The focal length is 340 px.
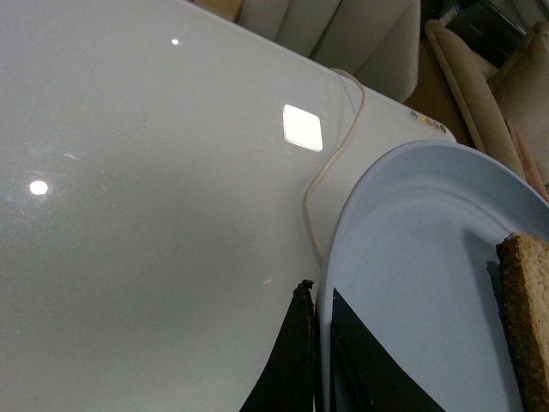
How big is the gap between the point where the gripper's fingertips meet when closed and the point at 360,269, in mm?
30

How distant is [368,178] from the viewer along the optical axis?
0.341ft

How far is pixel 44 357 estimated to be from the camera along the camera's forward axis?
269 millimetres

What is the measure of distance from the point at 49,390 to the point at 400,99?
851 millimetres

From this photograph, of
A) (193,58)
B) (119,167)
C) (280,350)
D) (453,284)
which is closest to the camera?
(280,350)

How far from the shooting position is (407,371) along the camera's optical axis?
0.376 feet

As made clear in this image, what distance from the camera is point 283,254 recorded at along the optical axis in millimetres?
434

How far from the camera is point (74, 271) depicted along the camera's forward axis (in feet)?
1.00

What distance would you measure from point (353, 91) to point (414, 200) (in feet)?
1.99

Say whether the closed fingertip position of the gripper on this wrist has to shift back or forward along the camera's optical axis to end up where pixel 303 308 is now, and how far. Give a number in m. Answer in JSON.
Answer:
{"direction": "back", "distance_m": 0.020}

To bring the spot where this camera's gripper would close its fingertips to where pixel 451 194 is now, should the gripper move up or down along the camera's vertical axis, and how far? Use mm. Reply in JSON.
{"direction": "up", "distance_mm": 30}

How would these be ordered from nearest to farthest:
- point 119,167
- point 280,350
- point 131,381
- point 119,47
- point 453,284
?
point 280,350 → point 453,284 → point 131,381 → point 119,167 → point 119,47

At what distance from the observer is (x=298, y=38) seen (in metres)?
0.75

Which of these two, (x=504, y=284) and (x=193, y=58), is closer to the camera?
(x=504, y=284)

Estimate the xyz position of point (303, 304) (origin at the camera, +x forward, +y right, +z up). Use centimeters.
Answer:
(8.3, 0.7, -2.3)

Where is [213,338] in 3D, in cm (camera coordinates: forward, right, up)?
(34.4, -6.3, -12.8)

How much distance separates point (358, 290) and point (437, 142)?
0.07 m

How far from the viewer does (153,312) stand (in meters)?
0.32

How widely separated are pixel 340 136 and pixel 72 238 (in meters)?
0.45

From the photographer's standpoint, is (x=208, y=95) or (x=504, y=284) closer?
(x=504, y=284)

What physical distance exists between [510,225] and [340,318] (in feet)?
0.49

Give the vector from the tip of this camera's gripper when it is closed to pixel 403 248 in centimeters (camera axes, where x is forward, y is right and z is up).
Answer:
(3.9, 4.4, 0.6)

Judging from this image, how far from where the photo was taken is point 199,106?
0.47 meters

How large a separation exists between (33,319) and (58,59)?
0.963 feet

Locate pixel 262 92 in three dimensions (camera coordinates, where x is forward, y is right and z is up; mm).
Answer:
(553, -21, 192)

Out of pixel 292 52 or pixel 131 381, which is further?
pixel 292 52

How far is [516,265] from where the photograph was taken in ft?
0.52
